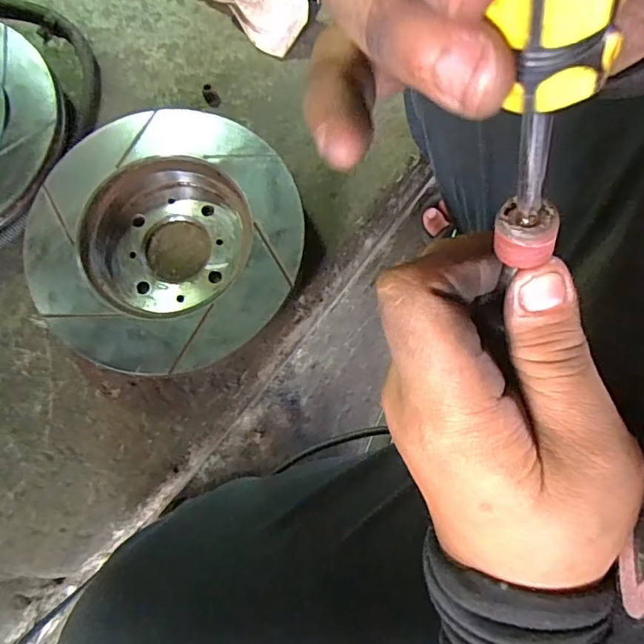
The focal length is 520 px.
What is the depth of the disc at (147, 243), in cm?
49.1
